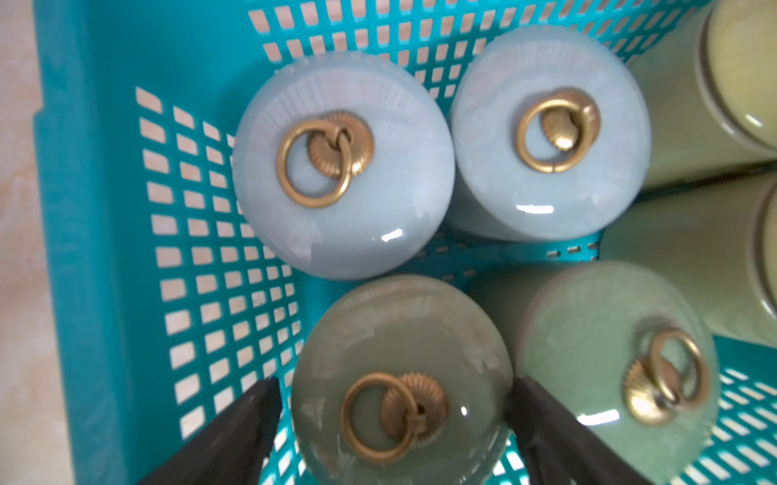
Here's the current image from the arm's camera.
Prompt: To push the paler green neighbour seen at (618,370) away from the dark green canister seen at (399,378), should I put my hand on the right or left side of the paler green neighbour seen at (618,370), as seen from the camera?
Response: left

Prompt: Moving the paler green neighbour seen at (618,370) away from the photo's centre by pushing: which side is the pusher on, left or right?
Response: left

